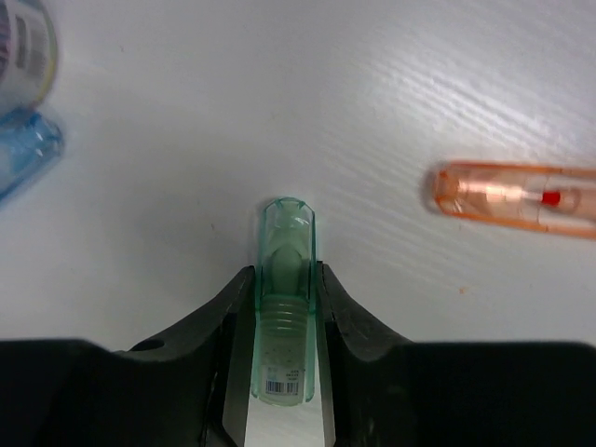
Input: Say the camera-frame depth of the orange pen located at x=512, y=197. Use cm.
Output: about 13.4cm
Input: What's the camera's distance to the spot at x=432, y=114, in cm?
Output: about 13.5cm
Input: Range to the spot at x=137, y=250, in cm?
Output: about 14.9cm
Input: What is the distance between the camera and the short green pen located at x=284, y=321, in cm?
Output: about 13.6cm
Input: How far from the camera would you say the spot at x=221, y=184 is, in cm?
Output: about 14.3cm
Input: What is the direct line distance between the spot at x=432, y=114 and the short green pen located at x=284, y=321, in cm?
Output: about 9.4cm
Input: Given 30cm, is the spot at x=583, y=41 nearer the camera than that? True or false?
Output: true
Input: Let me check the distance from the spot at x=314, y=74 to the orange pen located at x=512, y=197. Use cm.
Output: about 8.5cm
